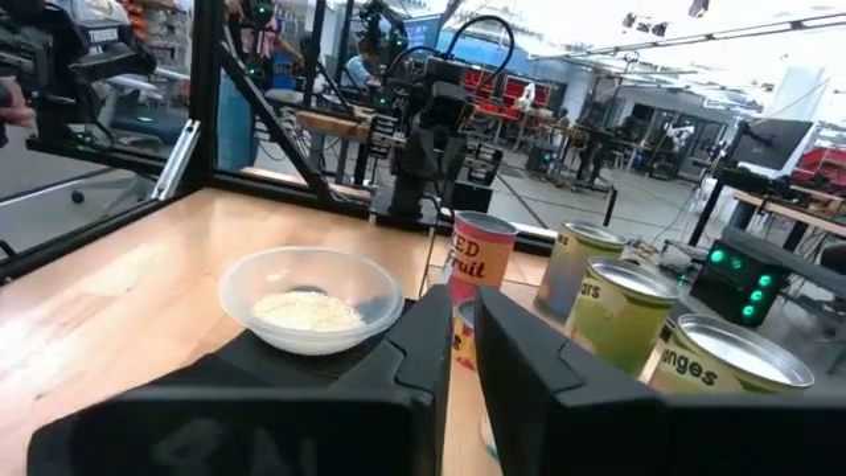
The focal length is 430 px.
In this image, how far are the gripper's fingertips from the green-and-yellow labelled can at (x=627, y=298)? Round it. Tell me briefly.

My estimate: 24 cm.

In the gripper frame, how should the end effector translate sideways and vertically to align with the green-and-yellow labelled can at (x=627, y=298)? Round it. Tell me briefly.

Move 13 cm to the right and 9 cm down.

